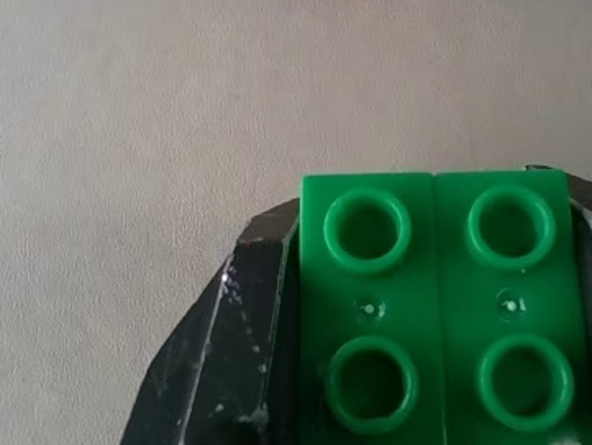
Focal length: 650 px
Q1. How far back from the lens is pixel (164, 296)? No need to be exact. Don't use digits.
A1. Eleven centimetres

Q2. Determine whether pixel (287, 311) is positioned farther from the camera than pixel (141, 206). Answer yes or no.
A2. No

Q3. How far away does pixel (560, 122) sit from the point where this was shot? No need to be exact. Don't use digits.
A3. Eleven centimetres

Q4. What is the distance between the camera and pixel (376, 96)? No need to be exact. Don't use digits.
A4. Twelve centimetres

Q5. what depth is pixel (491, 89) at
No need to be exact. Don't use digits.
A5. Twelve centimetres

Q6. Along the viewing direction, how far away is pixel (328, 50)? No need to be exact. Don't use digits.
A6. Thirteen centimetres

